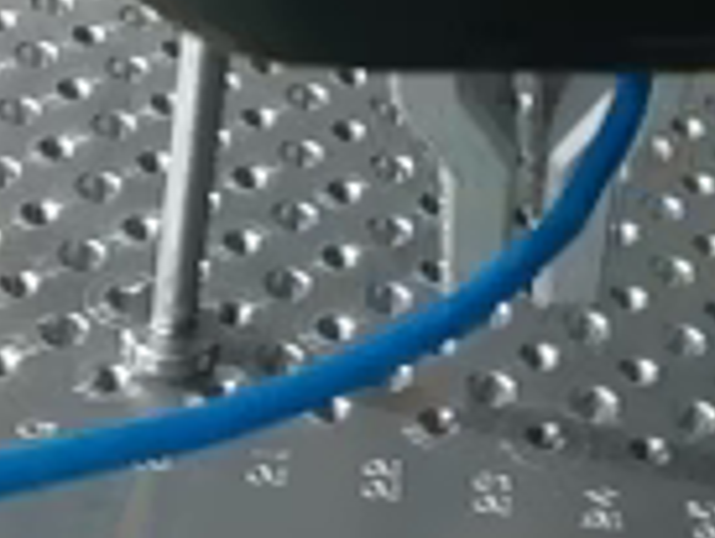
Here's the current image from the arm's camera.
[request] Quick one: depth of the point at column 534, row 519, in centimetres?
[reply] That's 27.9 cm.
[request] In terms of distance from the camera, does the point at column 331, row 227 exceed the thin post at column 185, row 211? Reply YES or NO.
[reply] YES
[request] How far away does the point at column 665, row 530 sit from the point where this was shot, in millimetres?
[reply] It's about 282 mm away.
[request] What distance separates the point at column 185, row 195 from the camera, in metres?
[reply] The depth is 0.265 m.
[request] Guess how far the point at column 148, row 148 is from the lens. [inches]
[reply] Depth: 13.0 in.
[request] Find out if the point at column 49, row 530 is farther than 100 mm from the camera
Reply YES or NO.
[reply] YES
